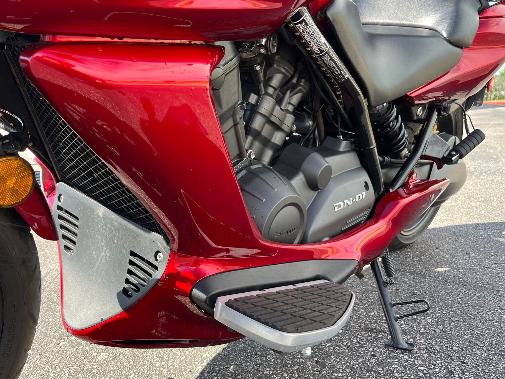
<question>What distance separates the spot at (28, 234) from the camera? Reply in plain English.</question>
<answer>Estimated at 126 cm.</answer>
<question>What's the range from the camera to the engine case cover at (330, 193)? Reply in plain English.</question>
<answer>I'd say 142 cm.</answer>
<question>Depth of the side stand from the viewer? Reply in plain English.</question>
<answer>Roughly 160 cm.</answer>
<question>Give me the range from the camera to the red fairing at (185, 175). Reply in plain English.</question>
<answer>Depth: 110 cm.</answer>
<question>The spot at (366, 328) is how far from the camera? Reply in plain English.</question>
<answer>It's roughly 173 cm from the lens.</answer>
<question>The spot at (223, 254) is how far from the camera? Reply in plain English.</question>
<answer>Estimated at 120 cm.</answer>
